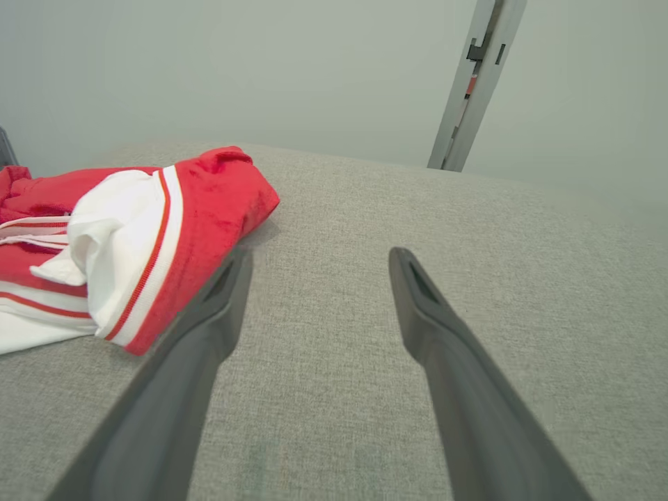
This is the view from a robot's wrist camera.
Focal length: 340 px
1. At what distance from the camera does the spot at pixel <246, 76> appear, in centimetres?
63.2
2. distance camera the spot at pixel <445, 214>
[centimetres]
33.6
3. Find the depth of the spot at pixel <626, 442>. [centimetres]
18.7
